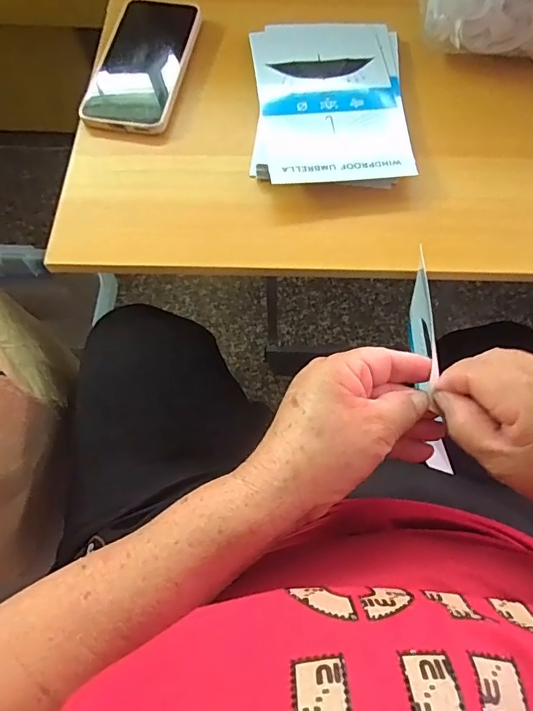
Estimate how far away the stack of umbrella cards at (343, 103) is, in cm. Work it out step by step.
Edge pixels: (250, 167), (417, 168)
Real span ≈ 14.9 cm
Span in pixels = √((417 - 250)² + (168 - 167)²) = 167 px
Focal length ≈ 480 px
Depth = focal length × real span / span in pixels = 480 × 14.9 / 167 = 42.8 cm
